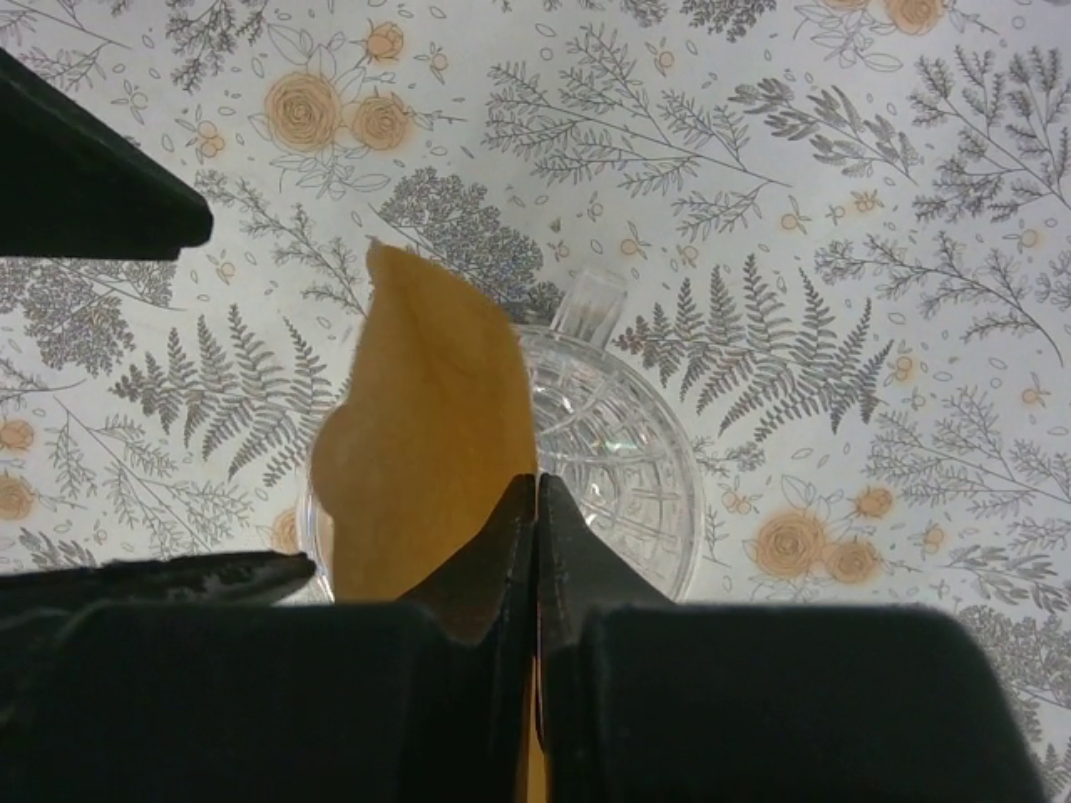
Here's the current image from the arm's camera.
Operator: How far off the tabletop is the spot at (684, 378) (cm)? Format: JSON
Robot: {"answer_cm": 0.0}
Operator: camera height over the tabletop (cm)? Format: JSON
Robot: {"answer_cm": 36.7}
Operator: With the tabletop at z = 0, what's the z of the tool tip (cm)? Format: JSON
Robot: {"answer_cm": 22.5}
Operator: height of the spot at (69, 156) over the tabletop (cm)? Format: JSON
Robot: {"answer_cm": 25.8}
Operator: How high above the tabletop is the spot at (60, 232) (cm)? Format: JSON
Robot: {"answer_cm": 24.8}
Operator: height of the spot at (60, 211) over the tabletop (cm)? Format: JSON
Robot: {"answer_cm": 25.1}
